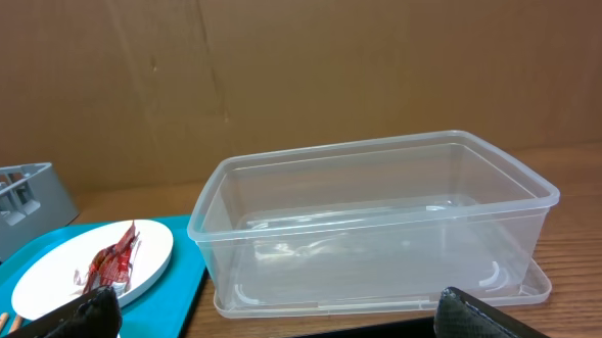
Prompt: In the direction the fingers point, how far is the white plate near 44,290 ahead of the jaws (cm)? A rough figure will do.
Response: 23 cm

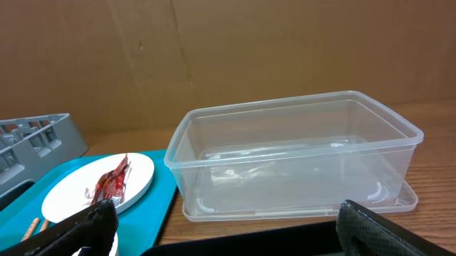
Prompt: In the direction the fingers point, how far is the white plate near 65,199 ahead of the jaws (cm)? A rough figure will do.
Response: 23 cm

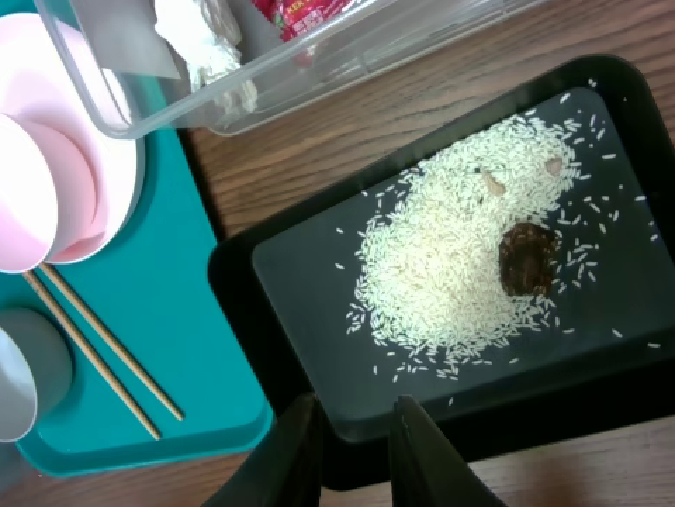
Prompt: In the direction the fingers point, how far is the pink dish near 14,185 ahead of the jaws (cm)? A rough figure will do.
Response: 29 cm

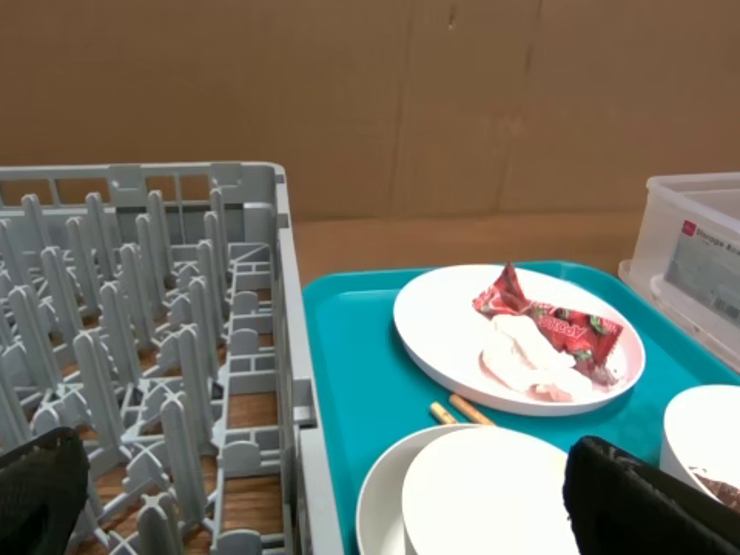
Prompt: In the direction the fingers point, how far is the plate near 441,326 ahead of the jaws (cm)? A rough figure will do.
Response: 28 cm

